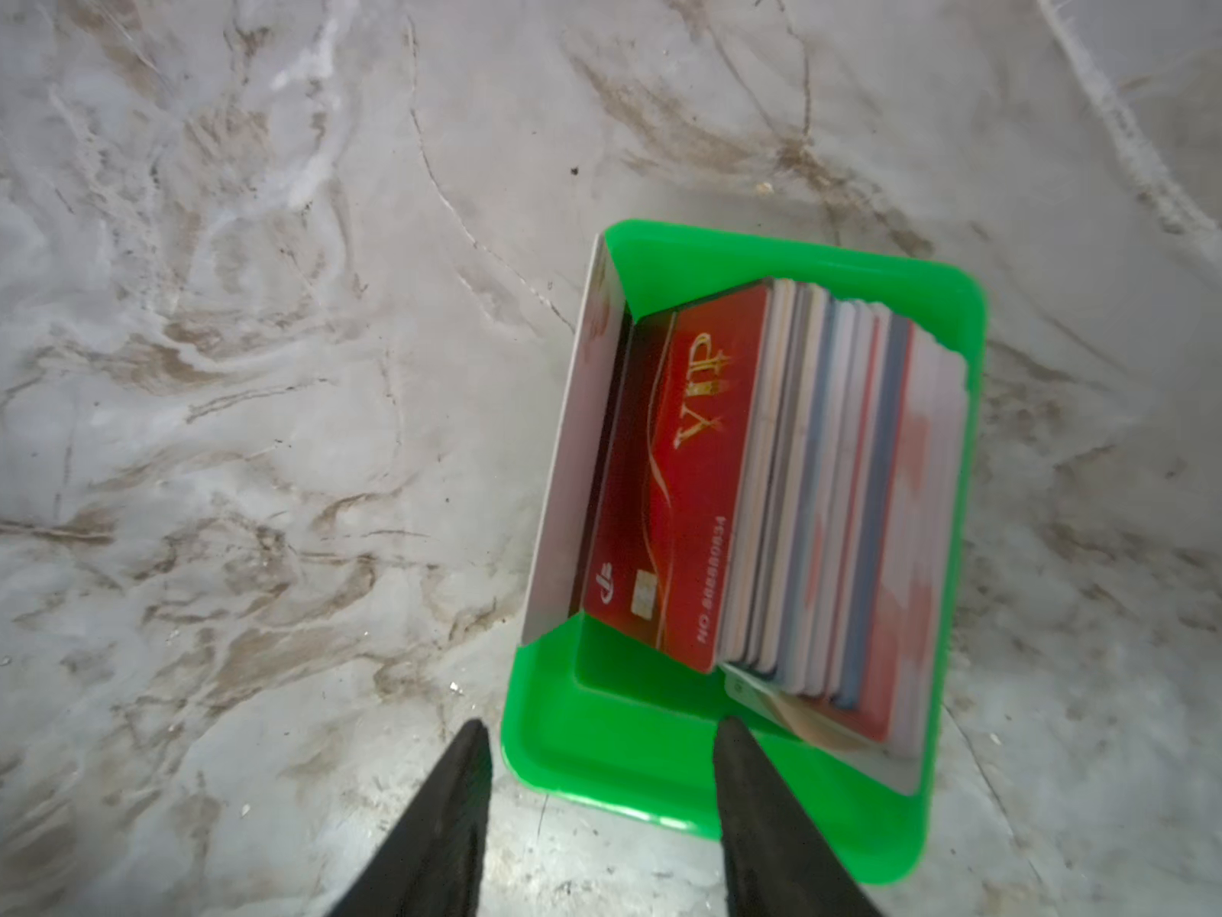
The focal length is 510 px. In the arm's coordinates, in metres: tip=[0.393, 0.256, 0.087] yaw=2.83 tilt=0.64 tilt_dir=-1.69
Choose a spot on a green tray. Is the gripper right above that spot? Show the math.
Green tray: pixel (611, 717)
Spot straight below the gripper: (627, 666)
Offset right in the picture ≈ -0.004 m
Offset up in the picture ≈ -0.011 m
Picture right, in the arm's axes = (cos(yaw), sin(yaw)) = (cos(2.83), sin(2.83)) = (-0.952, 0.307)
Picture up, in the arm's axes = (-sin(yaw), cos(yaw)) = (-0.307, -0.952)
Move = offset right * picture right + offset up * picture up = -0.004 * (-0.952, 0.307) + (-0.011) * (-0.307, -0.952) = (0.007, 0.009) m
Goal = tip + move = (0.393, 0.256) + (0.007, 0.009) = (0.400, 0.265) m
Length of the move = sqrt(0.007^2 + 0.009^2) = 0.011 m
Lined up (within 0.02 m)? 0.011 < 0.02, so yes
